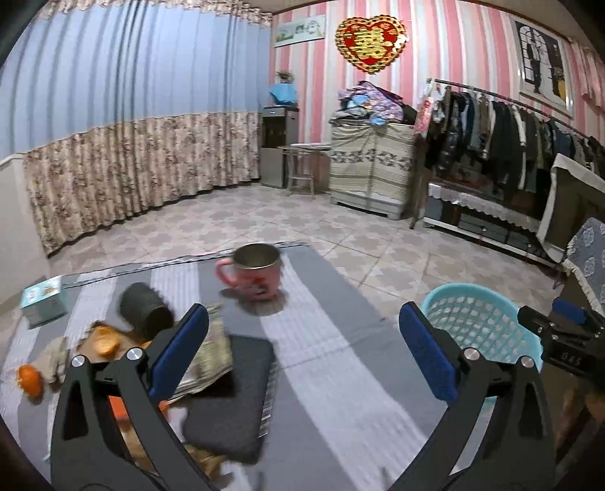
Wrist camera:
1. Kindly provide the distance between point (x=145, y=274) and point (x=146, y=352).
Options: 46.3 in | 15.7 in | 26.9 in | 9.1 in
15.7 in
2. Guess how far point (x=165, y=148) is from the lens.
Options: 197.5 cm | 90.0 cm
197.5 cm
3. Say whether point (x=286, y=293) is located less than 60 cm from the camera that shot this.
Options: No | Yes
Yes
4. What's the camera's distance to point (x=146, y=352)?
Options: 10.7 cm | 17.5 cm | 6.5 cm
6.5 cm
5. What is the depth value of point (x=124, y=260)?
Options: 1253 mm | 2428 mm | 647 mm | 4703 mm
1253 mm
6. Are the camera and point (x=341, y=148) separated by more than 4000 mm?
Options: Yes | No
No
